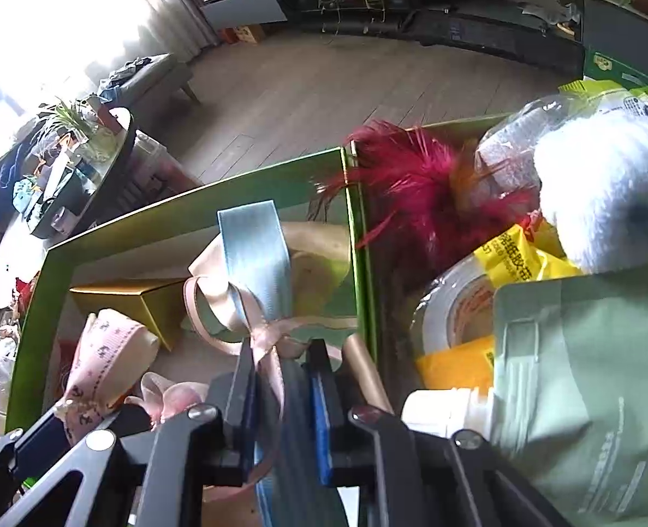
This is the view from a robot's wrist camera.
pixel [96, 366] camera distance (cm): 9.9
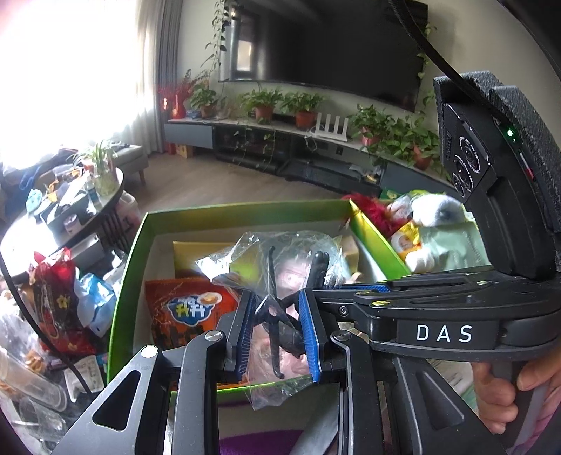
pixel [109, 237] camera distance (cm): 60.4
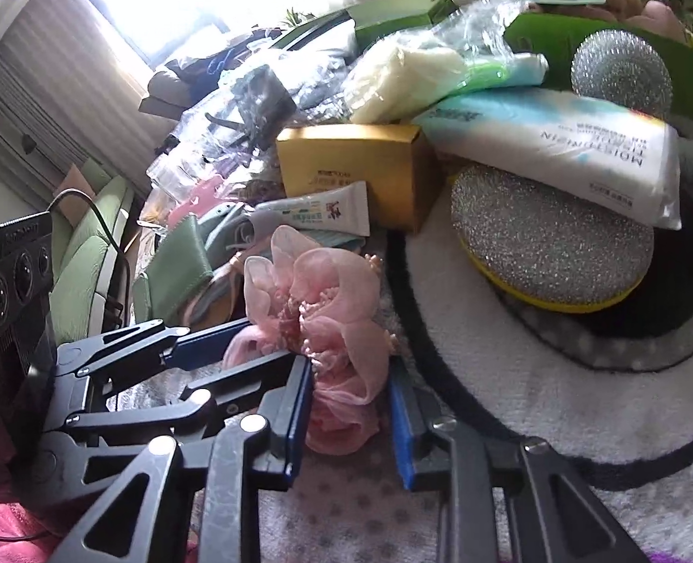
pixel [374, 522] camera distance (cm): 9.7
